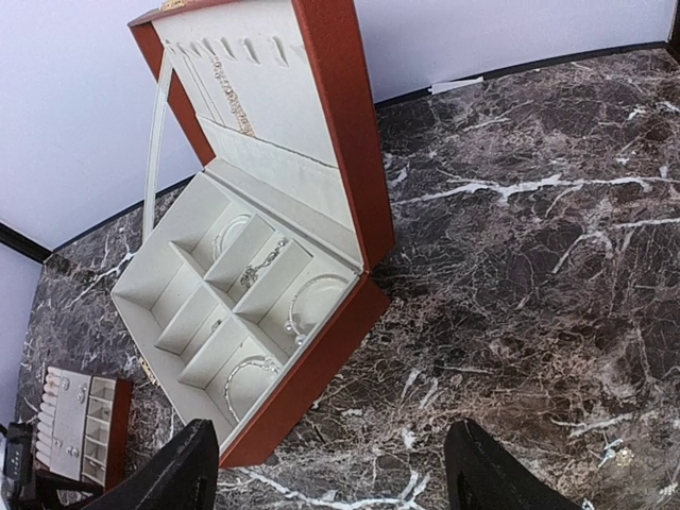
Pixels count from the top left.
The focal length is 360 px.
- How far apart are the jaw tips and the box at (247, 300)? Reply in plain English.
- approx 210 mm
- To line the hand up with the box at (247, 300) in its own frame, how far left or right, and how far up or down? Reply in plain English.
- The gripper should go 69 mm to the left and 71 mm down.
